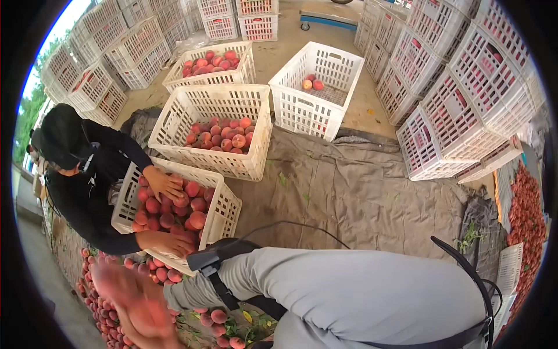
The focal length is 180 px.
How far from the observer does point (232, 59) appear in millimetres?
915

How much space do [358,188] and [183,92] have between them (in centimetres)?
101.0

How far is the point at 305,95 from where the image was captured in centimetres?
68.4

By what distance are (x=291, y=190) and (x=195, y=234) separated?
48.3 cm

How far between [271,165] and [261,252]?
645 mm

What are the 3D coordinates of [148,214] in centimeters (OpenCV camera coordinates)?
(-57.6, 17.5, 57.9)

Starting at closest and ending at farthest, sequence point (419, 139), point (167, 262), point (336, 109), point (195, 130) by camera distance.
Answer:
point (167, 262) → point (336, 109) → point (419, 139) → point (195, 130)

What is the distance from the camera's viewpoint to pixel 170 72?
800mm

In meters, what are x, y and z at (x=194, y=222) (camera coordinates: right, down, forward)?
(-0.347, 0.191, 0.607)

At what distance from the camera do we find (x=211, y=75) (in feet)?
2.52

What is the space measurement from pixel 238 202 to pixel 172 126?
0.51 meters

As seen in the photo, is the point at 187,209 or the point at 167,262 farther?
the point at 187,209

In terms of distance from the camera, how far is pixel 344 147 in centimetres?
90.2

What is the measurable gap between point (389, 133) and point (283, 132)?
686 mm

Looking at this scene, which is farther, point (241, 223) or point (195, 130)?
point (195, 130)

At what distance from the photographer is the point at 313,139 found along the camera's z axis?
2.939 feet

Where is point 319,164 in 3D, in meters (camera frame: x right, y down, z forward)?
(0.177, -0.043, 0.882)

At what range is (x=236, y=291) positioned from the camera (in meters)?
0.25

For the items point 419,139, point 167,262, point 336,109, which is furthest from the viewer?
point 419,139

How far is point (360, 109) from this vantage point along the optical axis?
1.04 meters

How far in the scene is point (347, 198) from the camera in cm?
82.8

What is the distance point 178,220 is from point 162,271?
305 mm

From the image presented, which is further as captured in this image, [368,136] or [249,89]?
[368,136]
